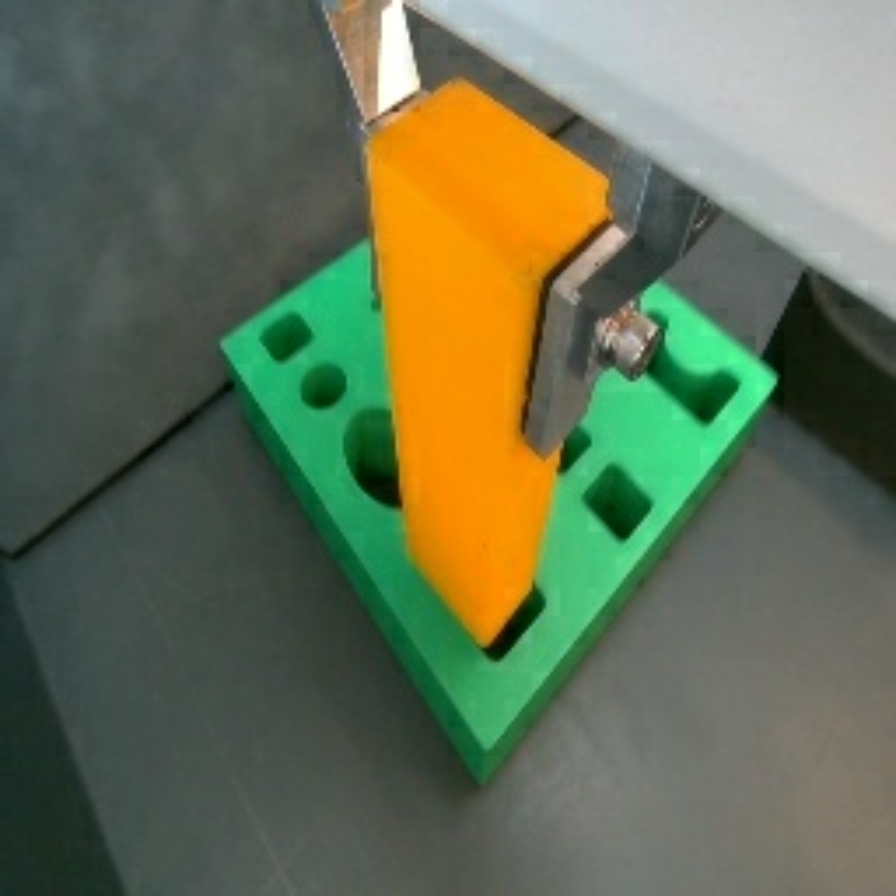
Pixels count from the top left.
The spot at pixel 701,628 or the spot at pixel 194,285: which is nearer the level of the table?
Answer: The spot at pixel 701,628
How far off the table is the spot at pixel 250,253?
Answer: Approximately 4.2cm
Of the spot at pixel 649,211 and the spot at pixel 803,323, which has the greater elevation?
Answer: The spot at pixel 649,211
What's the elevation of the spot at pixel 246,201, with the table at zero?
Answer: Approximately 6.0cm
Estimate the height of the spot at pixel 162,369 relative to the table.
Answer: Approximately 2.5cm
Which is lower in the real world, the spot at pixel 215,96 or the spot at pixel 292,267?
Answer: The spot at pixel 292,267
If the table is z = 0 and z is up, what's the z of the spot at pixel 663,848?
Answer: Approximately 0.0cm
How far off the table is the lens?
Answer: Approximately 27.8cm
